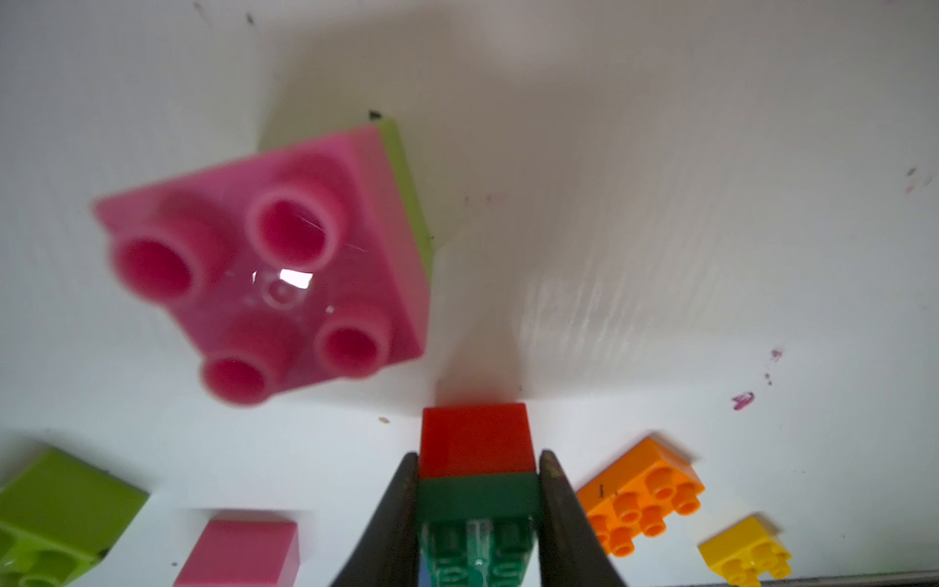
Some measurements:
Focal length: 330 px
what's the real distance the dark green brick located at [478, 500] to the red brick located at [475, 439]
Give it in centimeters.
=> Roughly 1.4 cm.
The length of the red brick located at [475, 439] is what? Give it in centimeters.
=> It measures roughly 3.0 cm.
